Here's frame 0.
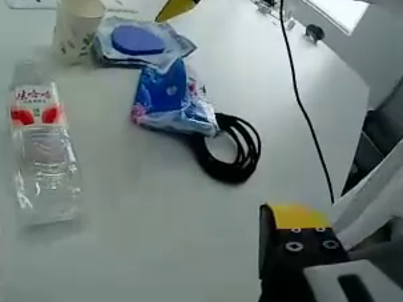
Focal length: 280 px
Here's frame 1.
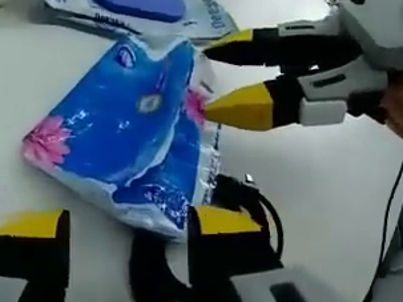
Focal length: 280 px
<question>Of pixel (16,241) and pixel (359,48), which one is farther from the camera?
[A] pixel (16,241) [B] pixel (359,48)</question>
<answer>[B]</answer>
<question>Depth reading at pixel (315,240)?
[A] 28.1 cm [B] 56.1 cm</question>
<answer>[A]</answer>
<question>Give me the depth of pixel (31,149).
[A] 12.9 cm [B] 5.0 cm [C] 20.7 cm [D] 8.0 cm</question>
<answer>[A]</answer>
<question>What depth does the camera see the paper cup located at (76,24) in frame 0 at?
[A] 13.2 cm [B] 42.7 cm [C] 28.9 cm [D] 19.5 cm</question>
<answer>[C]</answer>
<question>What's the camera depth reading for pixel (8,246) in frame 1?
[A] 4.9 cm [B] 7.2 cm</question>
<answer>[B]</answer>
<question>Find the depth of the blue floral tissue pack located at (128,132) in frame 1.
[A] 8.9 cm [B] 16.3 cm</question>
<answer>[B]</answer>
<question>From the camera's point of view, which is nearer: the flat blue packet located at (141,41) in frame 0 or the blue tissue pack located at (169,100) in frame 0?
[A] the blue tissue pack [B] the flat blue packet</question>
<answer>[A]</answer>
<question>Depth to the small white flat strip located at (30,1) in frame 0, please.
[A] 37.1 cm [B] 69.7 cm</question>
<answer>[A]</answer>
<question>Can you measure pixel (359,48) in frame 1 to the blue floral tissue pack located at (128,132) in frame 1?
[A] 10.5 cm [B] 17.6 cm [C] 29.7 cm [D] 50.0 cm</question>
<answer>[B]</answer>
